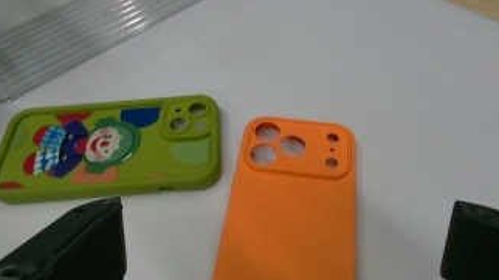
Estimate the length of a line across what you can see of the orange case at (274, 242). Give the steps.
Actual size ≈ 7.4 cm
Opposite edges: (222, 237), (355, 250)
Size in pixels = √((355 - 222)² + (250 - 237)²) = 134 px
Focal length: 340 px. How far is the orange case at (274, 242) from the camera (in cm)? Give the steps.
Depth = focal length × actual size / size in pixels = 340 × 7.4 / 134 = 18.8 cm
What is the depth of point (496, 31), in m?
0.287
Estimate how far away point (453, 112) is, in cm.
24.4
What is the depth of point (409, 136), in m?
0.235
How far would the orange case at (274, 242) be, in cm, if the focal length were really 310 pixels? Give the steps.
Depth = focal length × actual size / size in pixels = 310 × 7.4 / 134 = 17.1 cm
